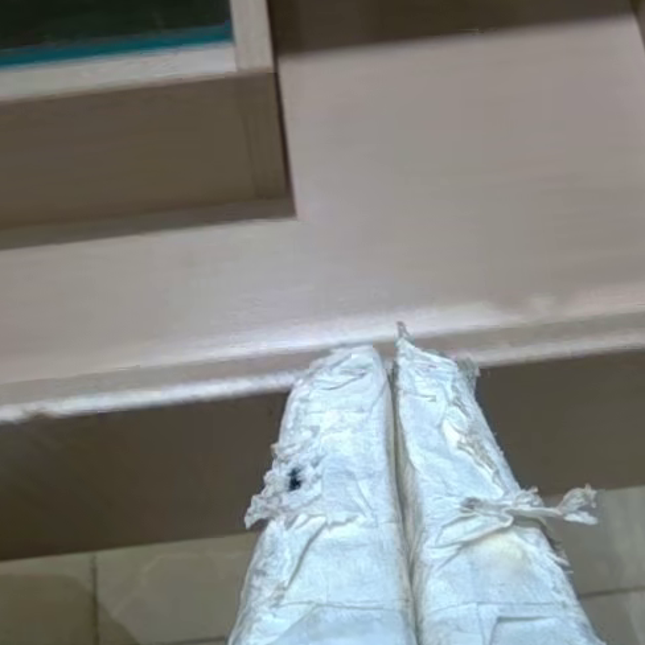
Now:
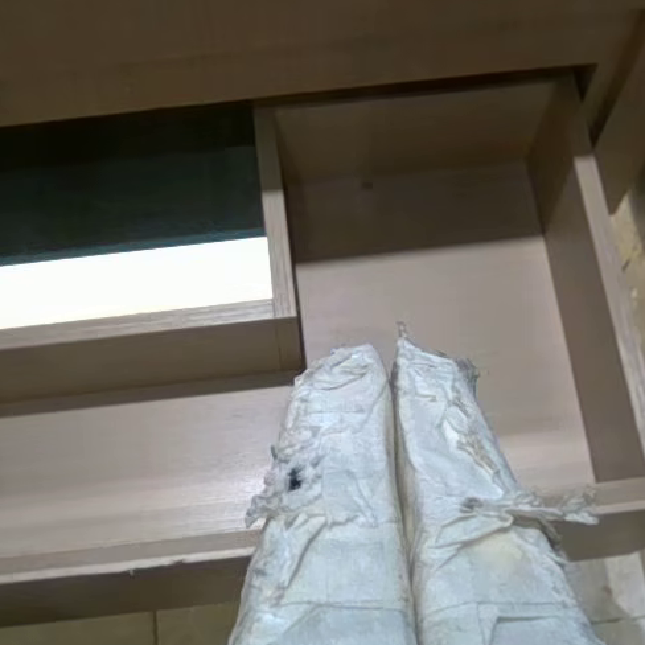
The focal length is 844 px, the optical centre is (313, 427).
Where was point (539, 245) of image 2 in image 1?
[629, 25]
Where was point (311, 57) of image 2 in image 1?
out of view
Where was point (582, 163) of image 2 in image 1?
out of view
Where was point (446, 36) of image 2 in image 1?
out of view
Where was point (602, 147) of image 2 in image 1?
out of view
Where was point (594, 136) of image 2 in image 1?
out of view
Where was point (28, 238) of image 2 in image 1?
out of view
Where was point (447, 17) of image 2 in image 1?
out of view
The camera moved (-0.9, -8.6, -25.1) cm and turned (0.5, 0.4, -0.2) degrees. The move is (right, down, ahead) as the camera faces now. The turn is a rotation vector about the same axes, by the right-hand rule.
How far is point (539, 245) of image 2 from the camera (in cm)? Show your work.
Match in image 1: (629, 25)
Lens distortion: small
Corrected for the turn = (629, 25) rotated by (-0.5, -0.4, 0.2) degrees = (622, 36)
Shift in y = 36 - 245 = -209 px
Pixels from centre = 36 - 427 = -391 px
Depth = (focal length · move down - pixels from centre · move ahead) / shift = (844 · (-8.6) - (-391) · (-25.1)) / (-209) = (-7258.4 - 9814.1) / (-209) = -17072.5 / (-209) = 81.7 cm
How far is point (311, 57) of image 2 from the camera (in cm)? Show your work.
Match in image 1: out of view, so can't triangulate
Estimated depth ≈ 62.6 cm
